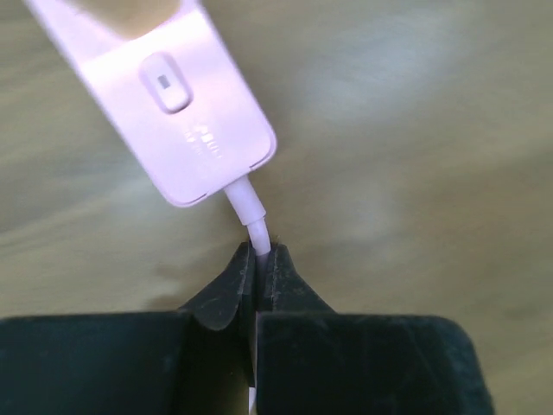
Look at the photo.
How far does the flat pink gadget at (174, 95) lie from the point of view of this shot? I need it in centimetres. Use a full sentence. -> Measured from the camera, the flat pink gadget at (174, 95) is 10 cm away.
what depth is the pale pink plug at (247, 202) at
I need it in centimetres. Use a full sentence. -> The pale pink plug at (247, 202) sits 12 cm from the camera.
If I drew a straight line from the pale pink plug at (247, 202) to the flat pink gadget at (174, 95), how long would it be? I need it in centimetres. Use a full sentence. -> A string stretched from the pale pink plug at (247, 202) to the flat pink gadget at (174, 95) would measure 4 cm.
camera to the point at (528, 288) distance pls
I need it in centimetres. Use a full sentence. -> The camera sees the point at (528, 288) at a depth of 17 cm.
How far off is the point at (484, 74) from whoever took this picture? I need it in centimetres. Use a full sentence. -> The point at (484, 74) lies at roughly 14 cm from the camera.
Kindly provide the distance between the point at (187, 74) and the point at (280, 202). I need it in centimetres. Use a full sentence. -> The Euclidean distance from the point at (187, 74) to the point at (280, 202) measures 7 cm.
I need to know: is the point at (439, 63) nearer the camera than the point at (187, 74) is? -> no
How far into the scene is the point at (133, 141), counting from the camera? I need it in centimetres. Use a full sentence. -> The depth of the point at (133, 141) is 10 cm.
